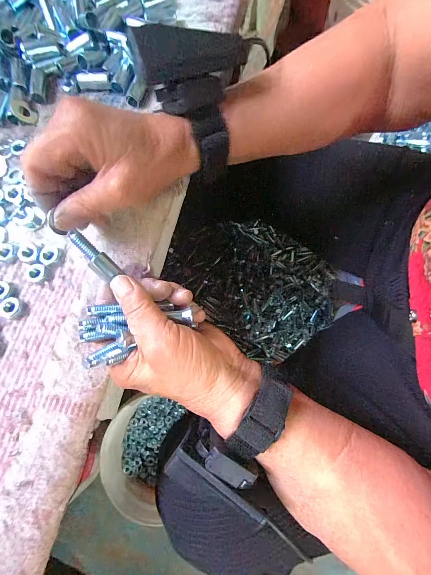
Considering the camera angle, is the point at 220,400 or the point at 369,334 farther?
the point at 369,334

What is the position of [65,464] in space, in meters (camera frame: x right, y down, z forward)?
(-0.103, 0.122, 0.181)

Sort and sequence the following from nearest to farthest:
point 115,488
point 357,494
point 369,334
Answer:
point 357,494 → point 369,334 → point 115,488

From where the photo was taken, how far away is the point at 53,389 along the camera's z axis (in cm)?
19.2

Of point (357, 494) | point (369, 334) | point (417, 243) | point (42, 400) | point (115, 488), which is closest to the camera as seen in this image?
point (357, 494)

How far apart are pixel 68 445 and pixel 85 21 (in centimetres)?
40.1

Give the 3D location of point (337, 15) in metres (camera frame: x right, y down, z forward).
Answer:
(0.274, -0.605, 0.617)

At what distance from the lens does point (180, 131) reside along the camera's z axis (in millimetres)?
190

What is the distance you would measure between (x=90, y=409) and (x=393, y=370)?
28.8cm

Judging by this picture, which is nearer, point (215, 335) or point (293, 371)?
point (215, 335)

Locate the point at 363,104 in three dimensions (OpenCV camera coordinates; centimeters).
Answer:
(12.0, -14.7, 21.9)

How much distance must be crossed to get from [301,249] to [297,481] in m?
0.621

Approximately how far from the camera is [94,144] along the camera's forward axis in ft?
0.546

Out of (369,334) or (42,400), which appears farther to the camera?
(369,334)

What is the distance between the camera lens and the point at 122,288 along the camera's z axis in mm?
176

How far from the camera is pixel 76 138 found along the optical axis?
0.162 metres

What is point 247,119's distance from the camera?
0.203m

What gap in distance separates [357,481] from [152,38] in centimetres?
29.4

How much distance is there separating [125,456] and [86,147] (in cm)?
56.6

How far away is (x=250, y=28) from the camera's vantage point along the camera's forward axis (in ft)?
1.755

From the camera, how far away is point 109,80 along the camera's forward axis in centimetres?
28.0

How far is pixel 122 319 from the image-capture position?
183 millimetres

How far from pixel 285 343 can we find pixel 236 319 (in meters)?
0.137
